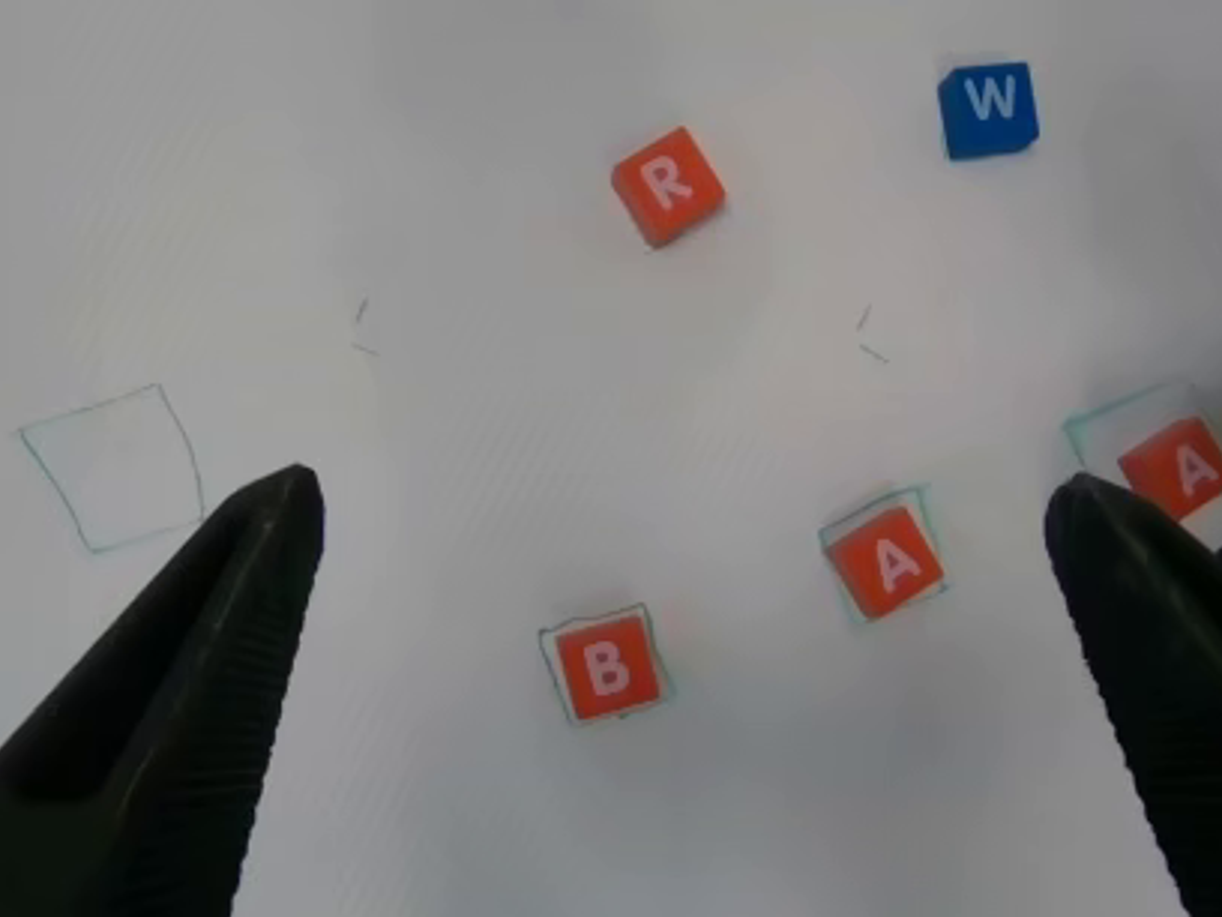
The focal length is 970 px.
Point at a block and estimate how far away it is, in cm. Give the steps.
Location: (669, 190)
Edge pixels: (644, 150), (693, 226)
Size in the image = √((693 - 644)² + (226 - 150)²) = 90 px
True size ≈ 3.1 cm
Distance = focal length × true size / size in the image = 970 × 3.1 / 90 = 33.4 cm
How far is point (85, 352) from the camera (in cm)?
33.0
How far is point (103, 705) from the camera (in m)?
0.08
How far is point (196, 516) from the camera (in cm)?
33.2
